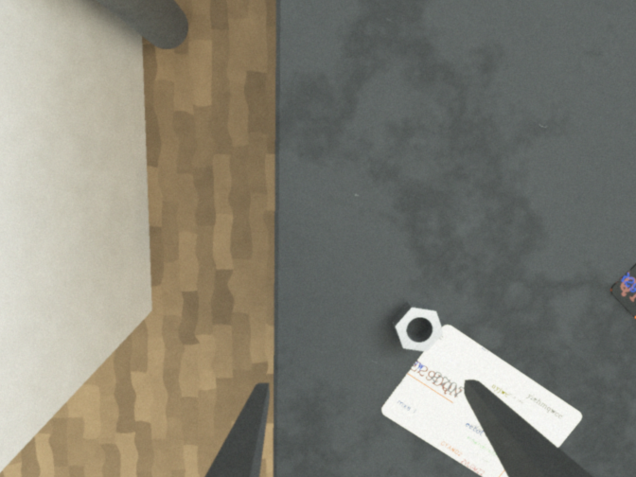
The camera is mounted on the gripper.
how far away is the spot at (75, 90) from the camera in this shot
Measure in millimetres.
684 mm.

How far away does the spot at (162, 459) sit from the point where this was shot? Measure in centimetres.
112.8 cm.

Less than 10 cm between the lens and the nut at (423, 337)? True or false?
False.

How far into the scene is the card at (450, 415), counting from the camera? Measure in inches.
9.4 in.

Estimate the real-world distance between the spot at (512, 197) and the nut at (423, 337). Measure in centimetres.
7.6 cm.

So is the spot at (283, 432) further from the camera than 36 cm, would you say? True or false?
False.

